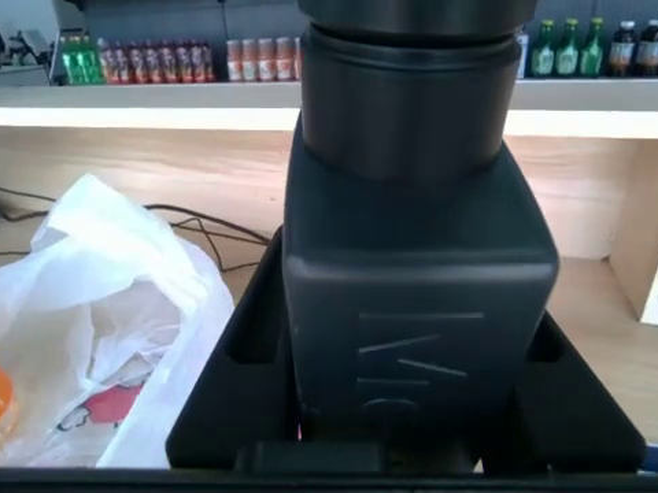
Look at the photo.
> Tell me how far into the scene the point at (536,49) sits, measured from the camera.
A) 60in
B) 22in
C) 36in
A
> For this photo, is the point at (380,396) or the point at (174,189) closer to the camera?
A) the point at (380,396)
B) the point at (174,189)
A
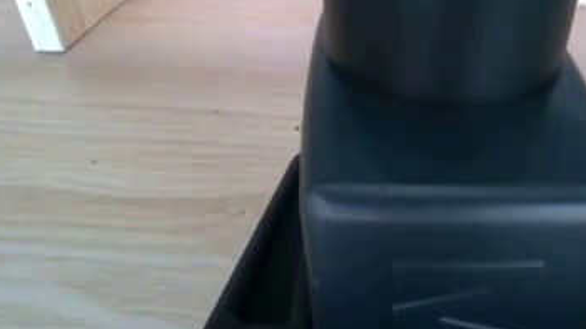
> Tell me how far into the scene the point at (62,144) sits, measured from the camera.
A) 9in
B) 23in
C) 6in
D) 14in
A
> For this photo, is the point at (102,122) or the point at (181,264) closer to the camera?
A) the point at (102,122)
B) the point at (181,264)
B
